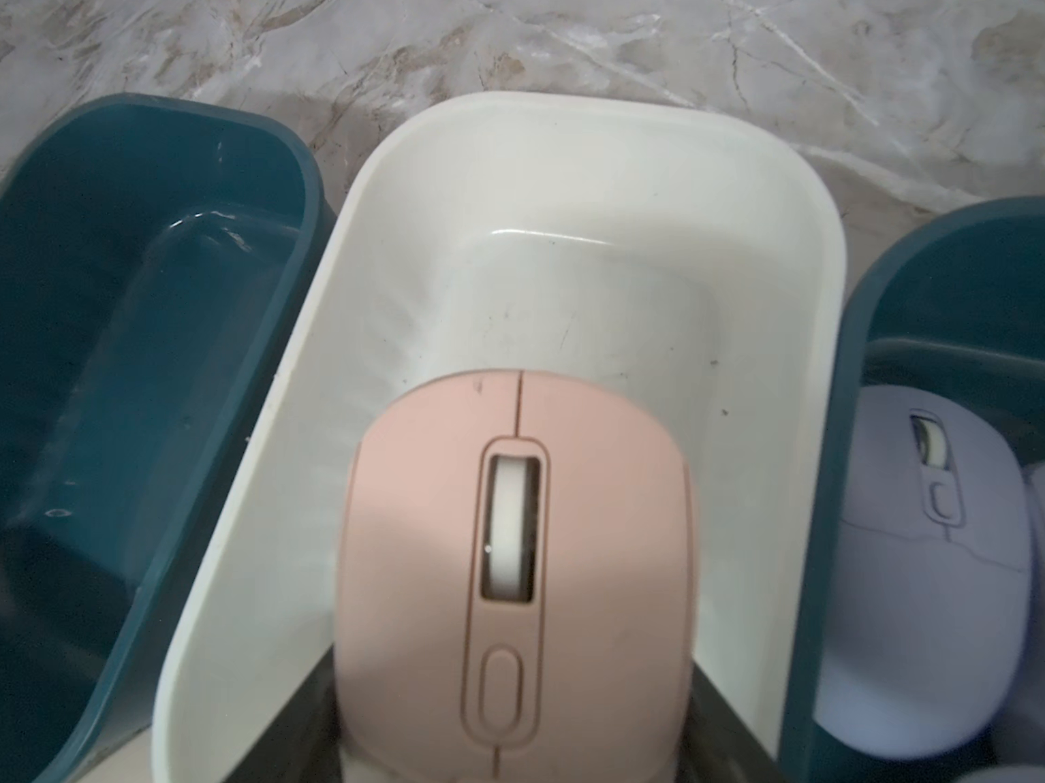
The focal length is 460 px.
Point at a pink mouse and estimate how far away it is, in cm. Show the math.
Position in the image: (513, 585)
Edge pixels: (337, 585), (696, 585)
Apparent size = 696 - 337 = 359 px
Real size ≈ 5.4 cm
Distance = focal length · real size / apparent size = 460 · 5.4 / 359 = 6.9 cm
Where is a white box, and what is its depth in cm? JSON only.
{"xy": [570, 118], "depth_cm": 16.1}
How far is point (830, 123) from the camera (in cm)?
20.8
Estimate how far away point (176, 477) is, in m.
0.223
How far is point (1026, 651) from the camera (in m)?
0.129
